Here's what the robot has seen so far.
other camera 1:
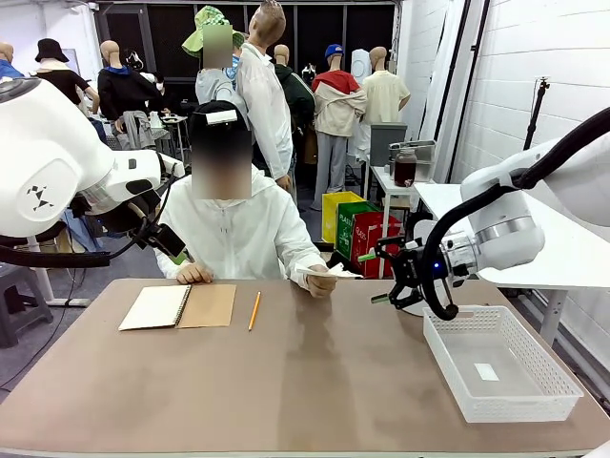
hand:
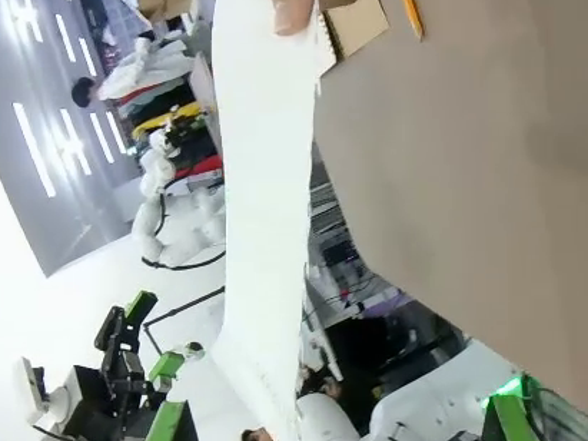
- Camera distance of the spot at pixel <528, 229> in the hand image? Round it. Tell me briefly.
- Roughly 15 inches.
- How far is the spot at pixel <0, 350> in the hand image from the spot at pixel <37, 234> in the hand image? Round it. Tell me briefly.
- Roughly 39 inches.
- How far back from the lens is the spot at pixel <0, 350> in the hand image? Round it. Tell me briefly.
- Somewhere near 141 inches.
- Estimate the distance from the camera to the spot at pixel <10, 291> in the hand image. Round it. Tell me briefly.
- Roughly 143 inches from the viewpoint.
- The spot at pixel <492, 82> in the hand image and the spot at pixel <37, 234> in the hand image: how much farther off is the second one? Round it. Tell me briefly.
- 142 inches behind.
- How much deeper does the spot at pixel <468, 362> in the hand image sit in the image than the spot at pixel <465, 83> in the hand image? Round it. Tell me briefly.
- 16 inches.
